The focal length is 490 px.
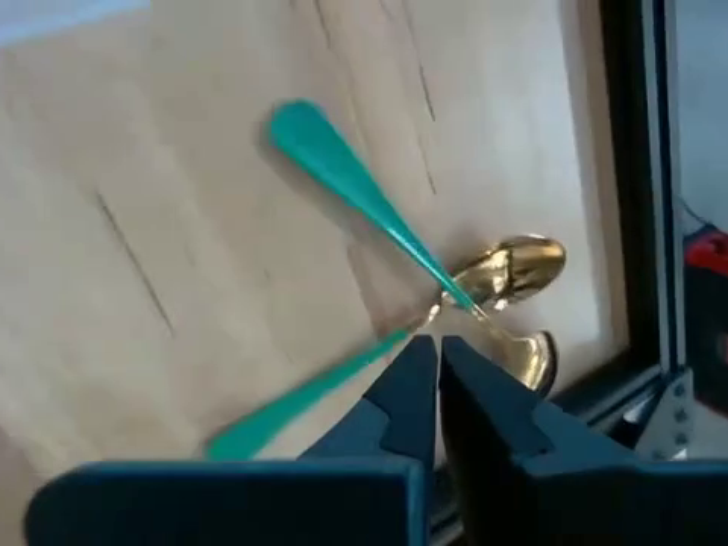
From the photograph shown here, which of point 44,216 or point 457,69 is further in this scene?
point 457,69

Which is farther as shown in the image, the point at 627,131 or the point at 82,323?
the point at 627,131

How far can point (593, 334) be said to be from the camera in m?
0.265

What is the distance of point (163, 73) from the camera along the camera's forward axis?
0.154m

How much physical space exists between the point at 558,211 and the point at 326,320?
0.122 meters

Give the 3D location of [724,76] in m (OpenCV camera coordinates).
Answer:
(1.099, -0.599, 1.427)

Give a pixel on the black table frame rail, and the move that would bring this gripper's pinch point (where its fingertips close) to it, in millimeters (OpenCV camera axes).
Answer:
(636, 169), offset (114, -69, 119)

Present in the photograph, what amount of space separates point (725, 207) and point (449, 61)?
1.841 metres

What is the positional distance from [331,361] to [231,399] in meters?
0.042

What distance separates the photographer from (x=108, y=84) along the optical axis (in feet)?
0.492

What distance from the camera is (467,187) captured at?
20.8 cm

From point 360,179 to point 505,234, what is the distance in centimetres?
7.8

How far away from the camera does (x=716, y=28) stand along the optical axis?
1.368 m

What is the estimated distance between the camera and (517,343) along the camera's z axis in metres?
0.238

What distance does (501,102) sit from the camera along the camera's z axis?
0.200 metres

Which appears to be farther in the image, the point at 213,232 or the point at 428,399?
the point at 213,232

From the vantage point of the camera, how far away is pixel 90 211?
0.520 feet

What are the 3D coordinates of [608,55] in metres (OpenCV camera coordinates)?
(0.110, -0.098, 0.213)
